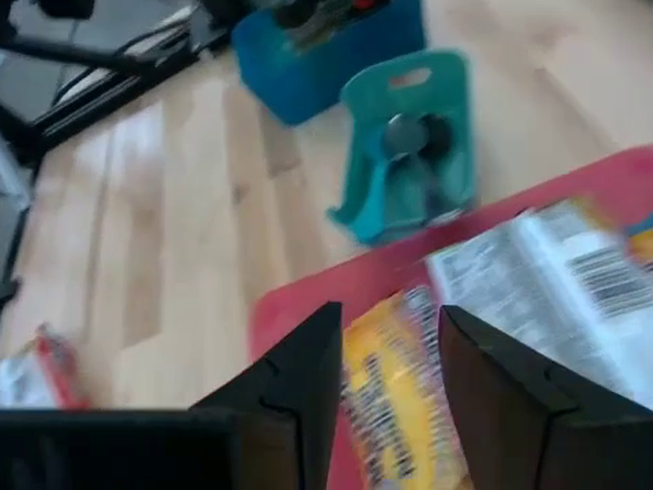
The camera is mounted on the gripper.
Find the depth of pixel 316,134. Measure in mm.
446 millimeters

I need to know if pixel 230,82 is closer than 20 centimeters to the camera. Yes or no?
no

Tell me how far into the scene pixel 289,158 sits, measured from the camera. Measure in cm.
44.7 centimeters

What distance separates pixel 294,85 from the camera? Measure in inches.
16.7 inches

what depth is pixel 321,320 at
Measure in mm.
94 millimeters

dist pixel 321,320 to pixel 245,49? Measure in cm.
46.4 centimeters

